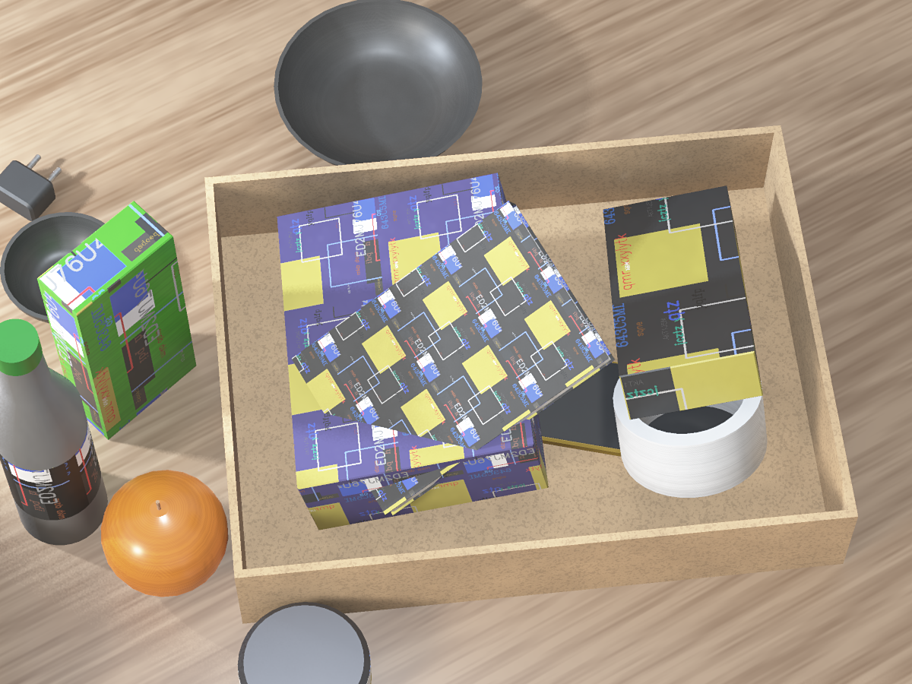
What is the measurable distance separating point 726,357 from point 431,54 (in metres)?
0.384

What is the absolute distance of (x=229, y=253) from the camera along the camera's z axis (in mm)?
1881

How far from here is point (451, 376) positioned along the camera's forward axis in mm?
1709

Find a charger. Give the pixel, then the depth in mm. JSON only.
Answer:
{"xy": [26, 188], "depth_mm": 1882}

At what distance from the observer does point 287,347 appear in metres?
1.770

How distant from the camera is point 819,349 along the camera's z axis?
1763 millimetres

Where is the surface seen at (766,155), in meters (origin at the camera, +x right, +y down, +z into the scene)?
(0.218, -0.131, 1.870)

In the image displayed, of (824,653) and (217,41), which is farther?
(217,41)

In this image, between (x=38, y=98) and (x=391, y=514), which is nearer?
(x=391, y=514)

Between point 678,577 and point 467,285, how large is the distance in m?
0.242

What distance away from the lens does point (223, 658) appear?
5.703 ft

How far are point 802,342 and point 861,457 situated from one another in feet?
0.289

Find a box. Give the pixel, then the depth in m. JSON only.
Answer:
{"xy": [120, 318], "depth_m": 1.707}

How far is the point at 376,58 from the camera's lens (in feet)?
6.424

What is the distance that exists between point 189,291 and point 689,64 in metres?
0.408

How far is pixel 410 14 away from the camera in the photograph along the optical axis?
6.393 ft

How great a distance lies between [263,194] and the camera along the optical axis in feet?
6.046

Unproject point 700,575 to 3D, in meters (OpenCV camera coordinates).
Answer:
(0.162, 0.155, 1.762)

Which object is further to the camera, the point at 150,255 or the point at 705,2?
the point at 705,2
